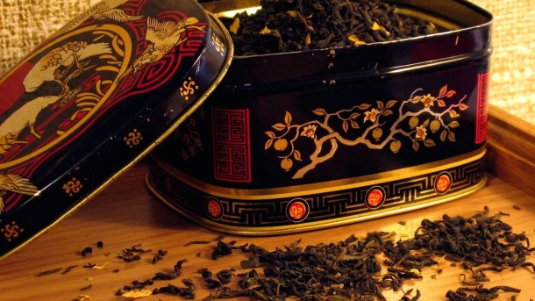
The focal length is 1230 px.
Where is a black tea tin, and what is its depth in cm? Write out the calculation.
Position in the image: (337, 123)
Edge pixels: (150, 189), (487, 70)
Apparent size = sqrt((487 - 150)^2 + (189 - 70)^2) = 357 px
Physical size ≈ 12.0 cm
Depth = focal length * physical size / apparent size = 1230 * 12.0 / 357 = 41.3 cm
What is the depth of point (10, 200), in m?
0.366
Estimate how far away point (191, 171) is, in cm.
41.7
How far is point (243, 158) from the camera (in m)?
0.404
